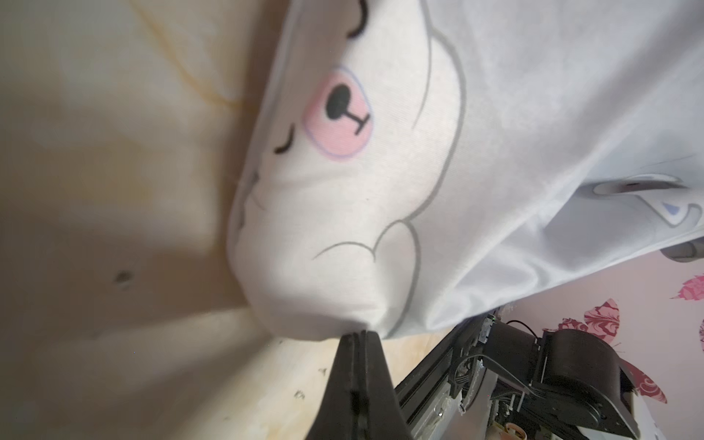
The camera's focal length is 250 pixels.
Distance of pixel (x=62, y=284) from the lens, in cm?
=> about 5.0 cm
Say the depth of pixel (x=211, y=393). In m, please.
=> about 0.080 m
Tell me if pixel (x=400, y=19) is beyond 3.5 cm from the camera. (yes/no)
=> yes
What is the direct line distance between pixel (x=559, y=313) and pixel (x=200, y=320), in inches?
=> about 29.8 in
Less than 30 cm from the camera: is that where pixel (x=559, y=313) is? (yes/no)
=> no
